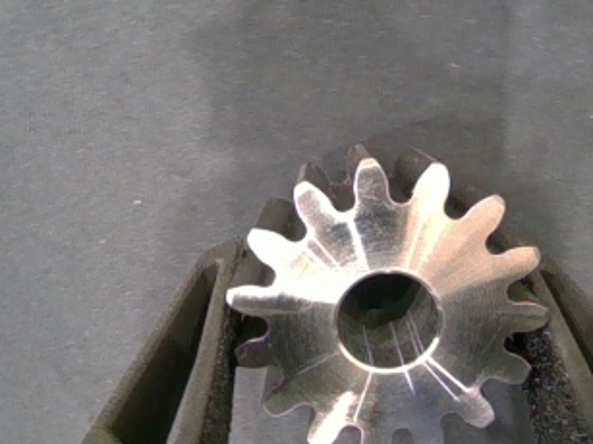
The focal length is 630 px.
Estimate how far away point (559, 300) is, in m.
0.10
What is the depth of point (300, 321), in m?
0.10
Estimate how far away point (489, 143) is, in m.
0.13
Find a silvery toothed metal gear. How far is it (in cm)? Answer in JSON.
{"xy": [387, 309], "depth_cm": 11.5}
